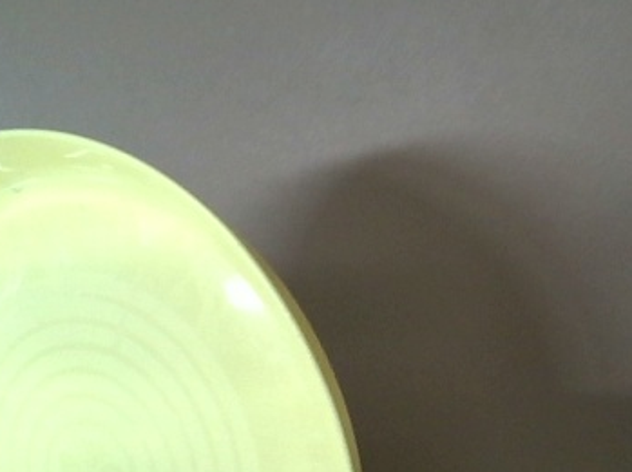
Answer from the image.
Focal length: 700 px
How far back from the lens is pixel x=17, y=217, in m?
0.216 m
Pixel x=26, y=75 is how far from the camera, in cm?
35.9 cm
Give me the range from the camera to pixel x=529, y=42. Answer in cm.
24.1 cm
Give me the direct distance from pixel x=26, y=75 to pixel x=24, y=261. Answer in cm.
17.1 cm
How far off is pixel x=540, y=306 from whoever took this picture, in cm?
25.1 cm
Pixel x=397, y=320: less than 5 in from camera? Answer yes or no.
No
